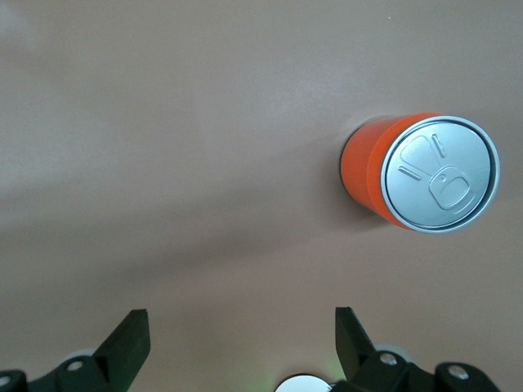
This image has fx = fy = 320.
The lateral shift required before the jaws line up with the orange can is 0.237 metres to the right.
